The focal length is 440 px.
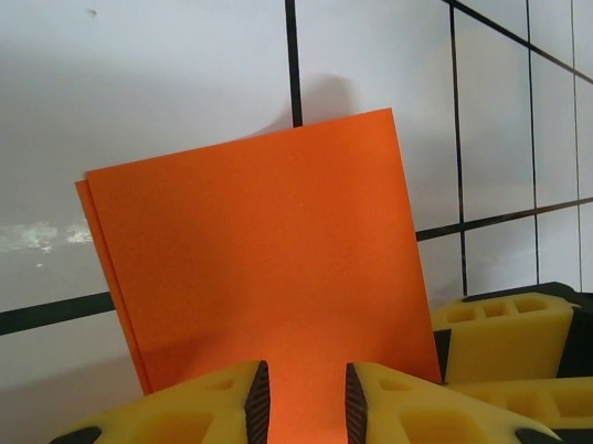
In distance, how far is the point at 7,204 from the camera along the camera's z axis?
76 mm

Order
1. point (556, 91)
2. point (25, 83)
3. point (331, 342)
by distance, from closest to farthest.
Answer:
point (25, 83)
point (331, 342)
point (556, 91)

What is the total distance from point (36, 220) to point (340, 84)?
95mm

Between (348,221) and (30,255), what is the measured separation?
0.247ft

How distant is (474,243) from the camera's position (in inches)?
8.07

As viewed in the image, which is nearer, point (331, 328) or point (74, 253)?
point (74, 253)

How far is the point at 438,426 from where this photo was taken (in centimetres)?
7.1

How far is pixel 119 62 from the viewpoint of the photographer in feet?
0.295

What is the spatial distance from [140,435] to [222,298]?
0.044 meters

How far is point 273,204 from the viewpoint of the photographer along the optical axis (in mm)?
112

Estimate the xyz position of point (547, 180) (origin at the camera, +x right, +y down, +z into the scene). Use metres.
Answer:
(0.164, -0.027, 0.282)

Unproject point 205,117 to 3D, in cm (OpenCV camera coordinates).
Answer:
(-2.2, -2.5, 10.4)

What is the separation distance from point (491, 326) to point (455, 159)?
0.256ft

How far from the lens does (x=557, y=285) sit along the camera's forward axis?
0.527 ft

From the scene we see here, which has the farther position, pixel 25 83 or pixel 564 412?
pixel 564 412

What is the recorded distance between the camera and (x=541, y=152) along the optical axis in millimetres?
274

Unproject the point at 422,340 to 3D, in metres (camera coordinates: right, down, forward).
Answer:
(0.038, 0.036, 0.132)

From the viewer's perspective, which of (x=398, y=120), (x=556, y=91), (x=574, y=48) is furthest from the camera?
(x=574, y=48)

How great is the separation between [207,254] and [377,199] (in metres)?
0.050

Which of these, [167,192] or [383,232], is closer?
[167,192]

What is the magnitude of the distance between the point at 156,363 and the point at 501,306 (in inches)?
4.80

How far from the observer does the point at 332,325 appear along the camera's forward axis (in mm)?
121

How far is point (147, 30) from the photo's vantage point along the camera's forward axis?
94mm
